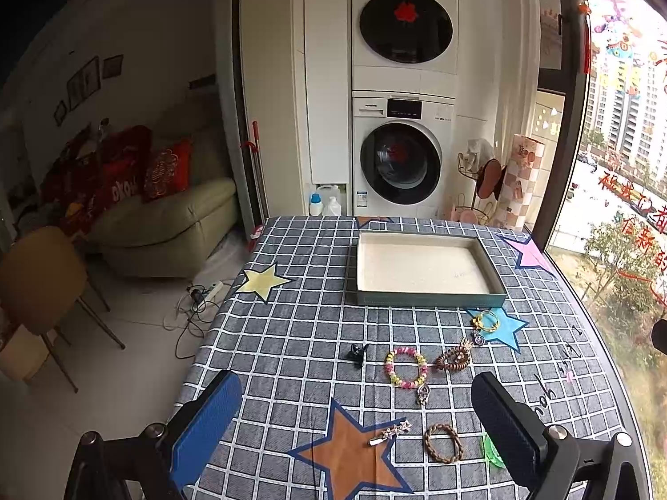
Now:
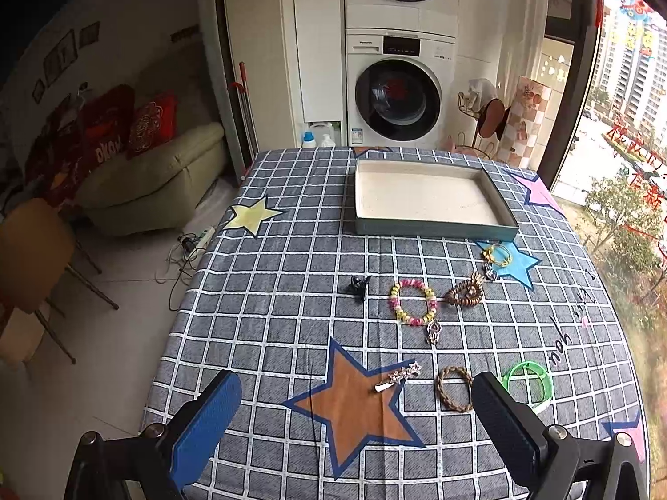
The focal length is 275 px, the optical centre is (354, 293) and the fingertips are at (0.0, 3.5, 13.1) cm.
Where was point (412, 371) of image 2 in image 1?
[403, 428]
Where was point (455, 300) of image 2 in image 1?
[444, 365]
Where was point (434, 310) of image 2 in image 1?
[425, 375]
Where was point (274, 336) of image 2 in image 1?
[281, 394]
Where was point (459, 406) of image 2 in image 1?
[445, 458]
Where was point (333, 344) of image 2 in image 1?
[334, 403]
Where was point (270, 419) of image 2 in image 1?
[275, 465]
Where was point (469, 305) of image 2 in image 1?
[457, 369]
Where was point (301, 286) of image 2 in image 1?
[307, 351]
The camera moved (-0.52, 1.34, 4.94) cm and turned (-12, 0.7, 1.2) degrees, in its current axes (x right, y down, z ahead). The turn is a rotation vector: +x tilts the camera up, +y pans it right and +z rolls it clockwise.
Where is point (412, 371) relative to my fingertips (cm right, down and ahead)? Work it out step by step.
Same point in image 1: (403, 428)
Lens distortion: too large to triangulate
Estimated depth ≈ 30.4 cm
Right of the camera ≈ 6.7 cm
Down from the camera ≈ 9.0 cm
Offset = (right, down, depth) − fingertips = (6.7, 9.0, 30.4) − (0.0, 3.5, 13.1) = (6.7, 5.5, 17.3) cm
Between the fingers? no
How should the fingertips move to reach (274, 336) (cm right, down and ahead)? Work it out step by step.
Same point in image 1: (281, 394)
Lens distortion: small
Without the rotation = (281, 394) rotated by (12, -0.7, -1.2) degrees = (283, 334)
Disparity in x = 283 − 274 = 9 px, too small to triangulate
Estimated depth ≈ 33.6 cm
Right of the camera ≈ -10.1 cm
Down from the camera ≈ 5.4 cm
Offset = (right, down, depth) − fingertips = (-10.1, 5.4, 33.6) − (0.0, 3.5, 13.1) = (-10.1, 1.9, 20.5) cm
Between the fingers? no
